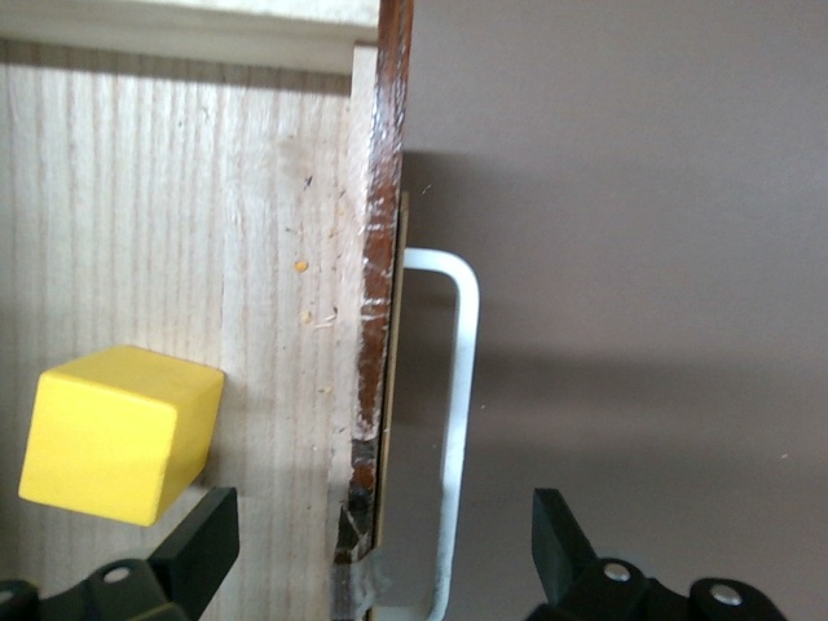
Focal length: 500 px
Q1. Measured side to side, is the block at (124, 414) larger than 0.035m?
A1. Yes.

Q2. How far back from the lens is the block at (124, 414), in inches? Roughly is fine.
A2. It's roughly 7in from the lens.

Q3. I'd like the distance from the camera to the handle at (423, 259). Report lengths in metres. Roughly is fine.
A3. About 0.22m from the camera.

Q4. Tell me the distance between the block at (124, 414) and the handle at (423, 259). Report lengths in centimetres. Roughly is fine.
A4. roughly 13cm

